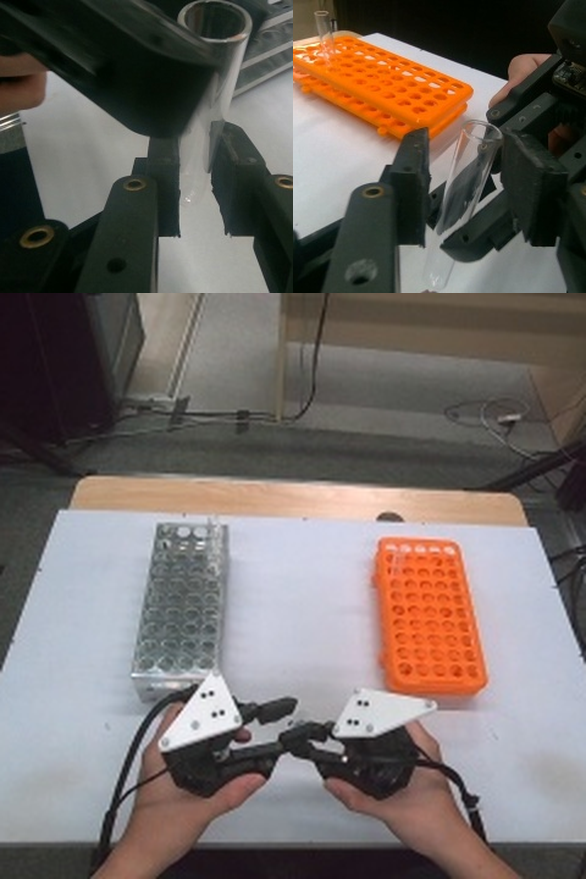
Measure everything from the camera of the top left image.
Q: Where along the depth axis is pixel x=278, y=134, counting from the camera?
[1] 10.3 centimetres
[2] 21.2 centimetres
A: 2
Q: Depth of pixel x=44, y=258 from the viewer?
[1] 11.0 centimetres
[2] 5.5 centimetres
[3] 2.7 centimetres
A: 2
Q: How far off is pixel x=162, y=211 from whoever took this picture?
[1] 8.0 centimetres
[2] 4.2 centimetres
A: 1
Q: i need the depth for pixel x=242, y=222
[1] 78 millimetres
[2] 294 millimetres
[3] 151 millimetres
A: 1
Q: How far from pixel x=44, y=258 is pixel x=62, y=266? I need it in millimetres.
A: 5 millimetres
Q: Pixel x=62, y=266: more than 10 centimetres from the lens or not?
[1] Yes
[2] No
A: 2
